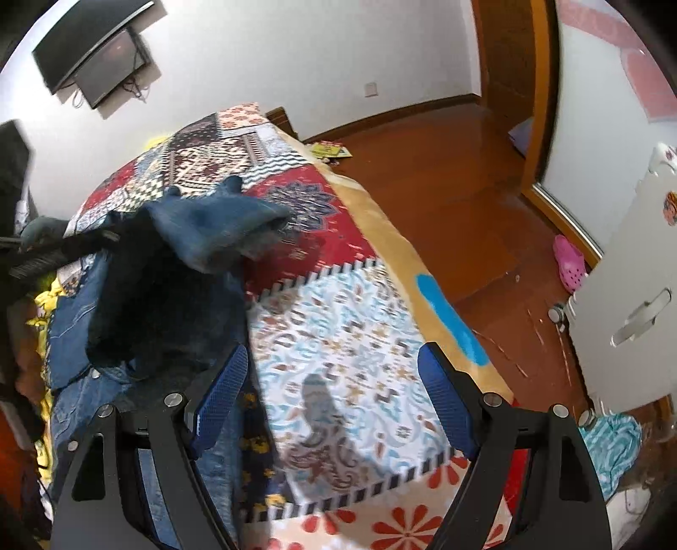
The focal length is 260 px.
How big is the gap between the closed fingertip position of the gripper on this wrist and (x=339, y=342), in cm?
4.5

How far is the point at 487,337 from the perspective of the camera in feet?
2.047

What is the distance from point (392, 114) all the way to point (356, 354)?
1.711 meters

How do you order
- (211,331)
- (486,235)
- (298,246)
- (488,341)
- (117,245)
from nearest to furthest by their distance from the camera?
(117,245)
(211,331)
(298,246)
(488,341)
(486,235)

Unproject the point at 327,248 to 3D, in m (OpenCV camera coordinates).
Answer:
(-0.003, -0.028, 0.232)

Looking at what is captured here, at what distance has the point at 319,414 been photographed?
144 mm

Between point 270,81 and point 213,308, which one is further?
point 270,81

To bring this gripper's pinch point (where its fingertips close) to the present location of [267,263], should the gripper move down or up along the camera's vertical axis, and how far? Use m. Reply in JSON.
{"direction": "up", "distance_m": 0.051}

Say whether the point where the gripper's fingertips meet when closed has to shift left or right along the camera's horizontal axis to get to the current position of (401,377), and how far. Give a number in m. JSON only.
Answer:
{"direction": "right", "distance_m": 0.045}

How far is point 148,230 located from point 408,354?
0.655ft

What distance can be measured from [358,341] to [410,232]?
2.622 ft

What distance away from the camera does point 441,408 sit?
0.273 feet

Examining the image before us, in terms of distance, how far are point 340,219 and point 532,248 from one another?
32.76 inches

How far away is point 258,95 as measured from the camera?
1.114 meters

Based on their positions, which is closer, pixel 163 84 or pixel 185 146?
pixel 185 146

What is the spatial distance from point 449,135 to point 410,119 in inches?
12.79

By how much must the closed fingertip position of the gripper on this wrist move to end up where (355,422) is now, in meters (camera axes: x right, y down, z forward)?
(0.014, 0.048, 0.010)

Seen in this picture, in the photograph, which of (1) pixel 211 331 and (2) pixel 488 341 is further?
(2) pixel 488 341

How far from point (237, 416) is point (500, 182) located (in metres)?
1.222

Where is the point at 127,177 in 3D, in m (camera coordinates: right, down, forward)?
(-0.586, -0.295, 0.543)

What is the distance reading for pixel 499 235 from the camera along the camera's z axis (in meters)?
0.780

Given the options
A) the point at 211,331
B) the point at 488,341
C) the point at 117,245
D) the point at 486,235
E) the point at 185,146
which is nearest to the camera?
the point at 117,245

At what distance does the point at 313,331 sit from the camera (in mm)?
181

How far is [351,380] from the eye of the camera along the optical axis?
15.6cm

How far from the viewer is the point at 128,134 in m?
0.952

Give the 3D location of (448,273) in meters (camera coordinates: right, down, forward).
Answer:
(0.372, -0.020, 0.767)

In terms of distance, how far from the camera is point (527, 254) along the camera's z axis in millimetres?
707
